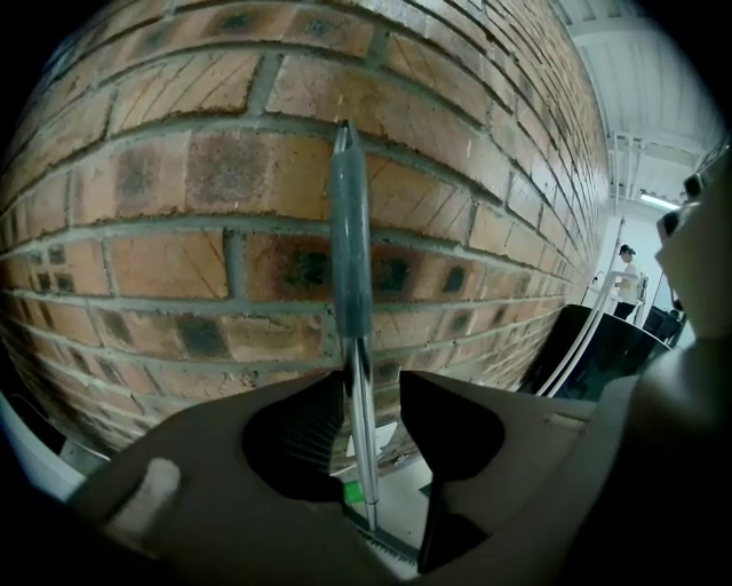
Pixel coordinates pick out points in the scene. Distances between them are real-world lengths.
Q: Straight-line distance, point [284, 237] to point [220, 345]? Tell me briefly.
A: Straight-line distance, point [284, 237] to point [220, 345]: 10.1 cm.
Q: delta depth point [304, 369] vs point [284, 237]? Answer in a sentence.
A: How much farther point [304, 369] is than point [284, 237] from the camera: 4.9 cm.
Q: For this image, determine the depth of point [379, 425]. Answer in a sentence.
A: The range from the camera to point [379, 425] is 25.2 cm.
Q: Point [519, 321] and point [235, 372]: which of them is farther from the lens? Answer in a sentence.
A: Seen from the camera, of point [519, 321] and point [235, 372] the further one is point [519, 321].
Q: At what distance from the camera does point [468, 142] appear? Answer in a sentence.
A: The distance from the camera to point [468, 142] is 11.0 cm.
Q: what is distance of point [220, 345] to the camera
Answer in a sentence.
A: From the lens, point [220, 345] is about 10.9 cm away.
